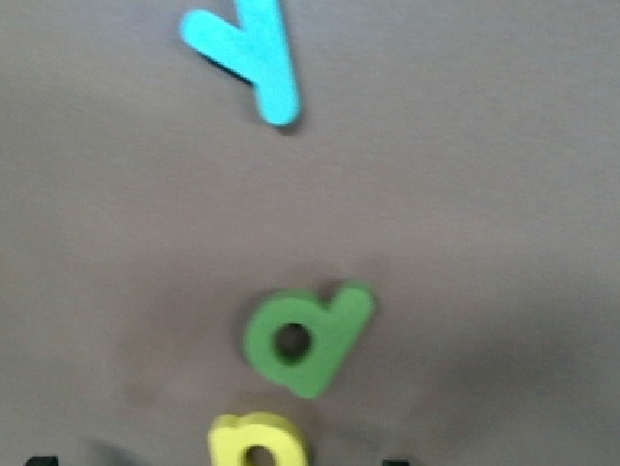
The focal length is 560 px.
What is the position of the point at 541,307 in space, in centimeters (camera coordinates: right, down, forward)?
(5.6, 1.8, 14.1)

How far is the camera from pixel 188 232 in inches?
5.74

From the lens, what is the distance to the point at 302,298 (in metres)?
0.139

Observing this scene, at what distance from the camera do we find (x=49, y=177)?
14.7 cm

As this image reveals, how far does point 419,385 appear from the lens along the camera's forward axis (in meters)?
0.147

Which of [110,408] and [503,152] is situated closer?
[503,152]

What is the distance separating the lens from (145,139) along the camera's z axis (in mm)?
143

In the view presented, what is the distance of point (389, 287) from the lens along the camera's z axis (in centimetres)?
14.3

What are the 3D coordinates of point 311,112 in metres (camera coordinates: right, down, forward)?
(0.000, -0.029, 0.138)

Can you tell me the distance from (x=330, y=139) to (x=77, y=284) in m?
0.080

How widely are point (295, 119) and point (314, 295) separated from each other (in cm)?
4.4

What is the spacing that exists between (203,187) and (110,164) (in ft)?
0.084

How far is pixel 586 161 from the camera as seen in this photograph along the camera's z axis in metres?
0.135

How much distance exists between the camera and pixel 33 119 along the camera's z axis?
0.474ft

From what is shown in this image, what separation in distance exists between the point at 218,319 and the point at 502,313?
0.073 meters

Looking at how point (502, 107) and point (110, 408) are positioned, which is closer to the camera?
point (502, 107)

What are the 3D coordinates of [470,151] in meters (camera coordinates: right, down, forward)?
(0.037, -0.019, 0.137)

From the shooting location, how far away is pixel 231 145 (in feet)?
0.463

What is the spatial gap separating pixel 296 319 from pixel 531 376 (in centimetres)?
6.1

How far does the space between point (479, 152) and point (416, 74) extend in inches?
0.92

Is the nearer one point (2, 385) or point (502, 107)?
point (502, 107)
